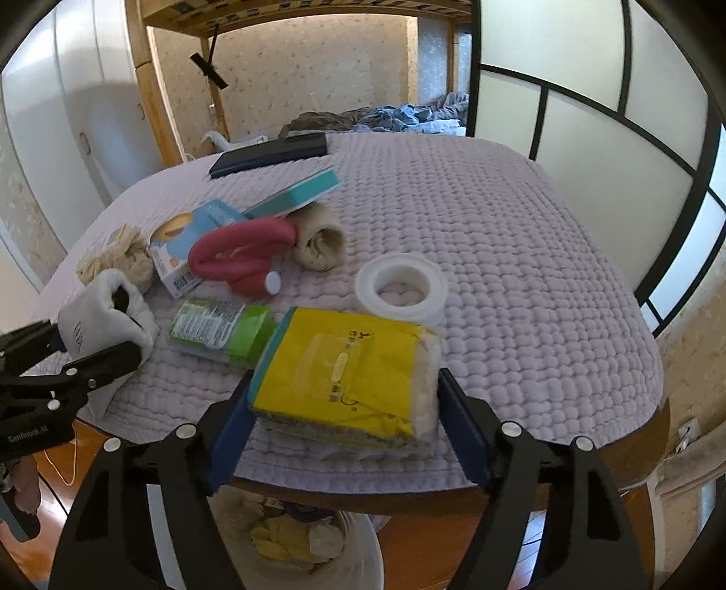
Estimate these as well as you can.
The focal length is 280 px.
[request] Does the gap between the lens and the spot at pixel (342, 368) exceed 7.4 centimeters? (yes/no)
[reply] yes
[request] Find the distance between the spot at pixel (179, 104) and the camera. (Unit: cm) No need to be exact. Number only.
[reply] 152
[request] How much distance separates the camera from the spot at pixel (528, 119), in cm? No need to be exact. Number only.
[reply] 48
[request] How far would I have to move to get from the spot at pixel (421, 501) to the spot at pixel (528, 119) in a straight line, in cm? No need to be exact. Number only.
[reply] 80
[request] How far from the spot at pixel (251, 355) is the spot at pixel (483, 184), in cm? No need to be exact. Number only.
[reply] 25
